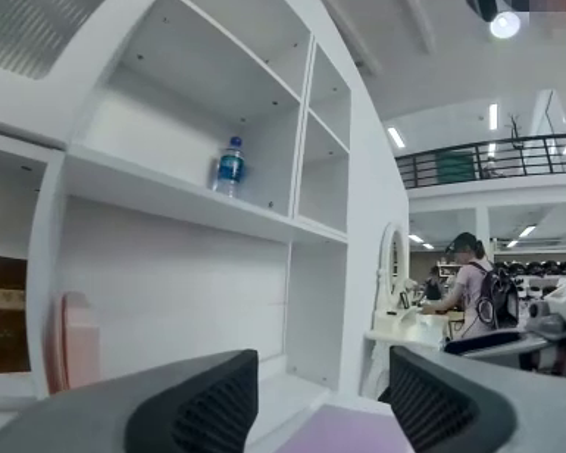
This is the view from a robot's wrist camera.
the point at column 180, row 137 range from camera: 54.3 cm
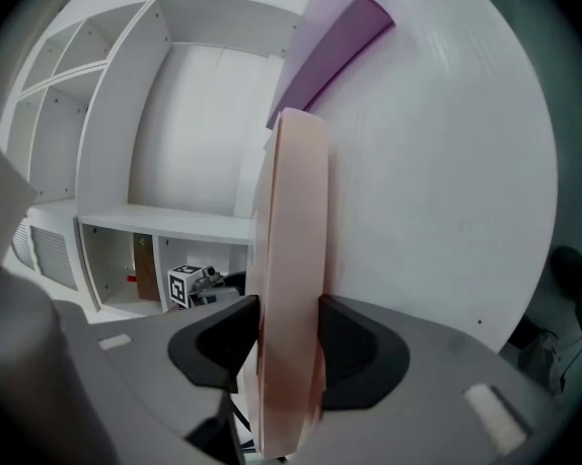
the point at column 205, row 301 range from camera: 25.4 cm
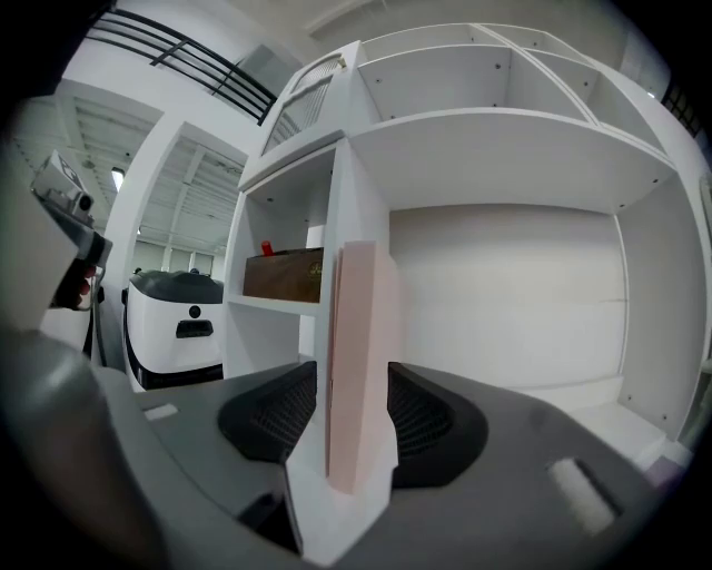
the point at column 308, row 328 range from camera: 51.2 cm
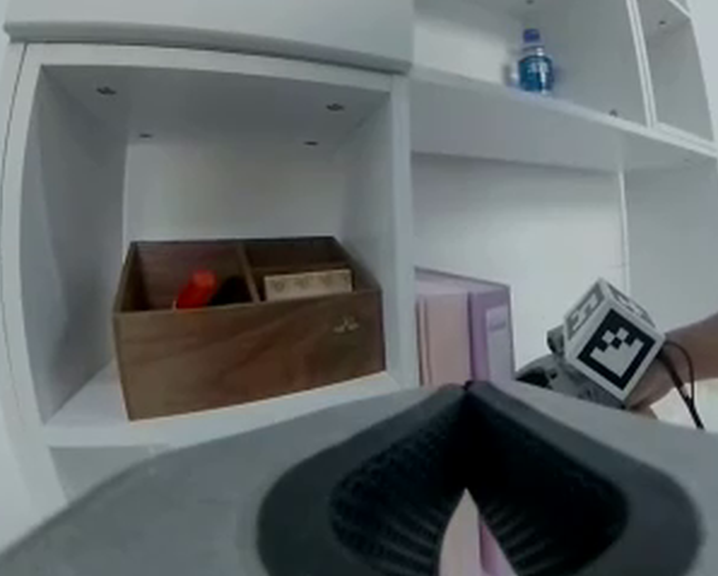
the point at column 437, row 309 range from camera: 28.3 cm
